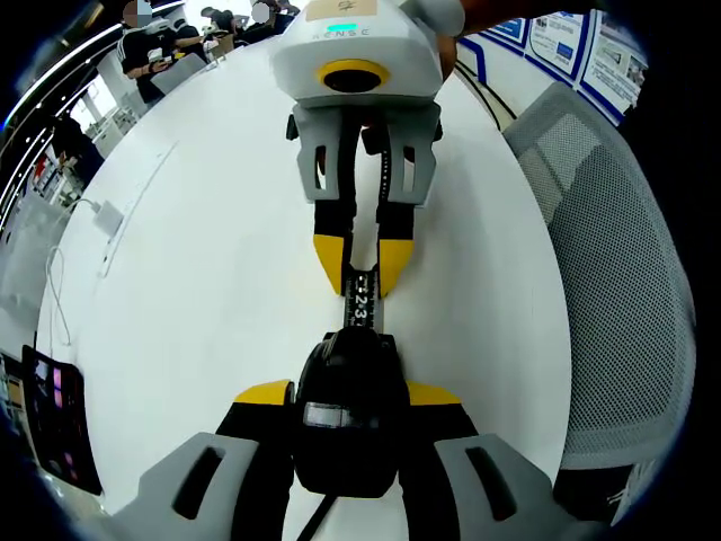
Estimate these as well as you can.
closest to cam between the point at <457, 307> and the point at <296, 196>? Answer in a sentence. -> The point at <457, 307> is closer.
Are the camera and the point at <479, 106> separated by more than 20 centimetres? Yes or no? -> Yes.
Determine whether the point at <169, 355> is located at a distance greater than 40 centimetres from the camera. Yes or no? -> No.
The point at <493, 253> or the point at <484, 338>: which one is nearer the camera? Answer in a sentence. -> The nearer one is the point at <484, 338>.
From where this photo was taken, how far away is the point at <193, 431>? I need it in cm. Answer in a sentence. -> The camera is 13.9 centimetres from the point at <193, 431>.
Please determine how far apart the point at <193, 431> and the point at <479, 106> are. I need it in cm. Tell me briefly. -> Looks like 58.7 centimetres.
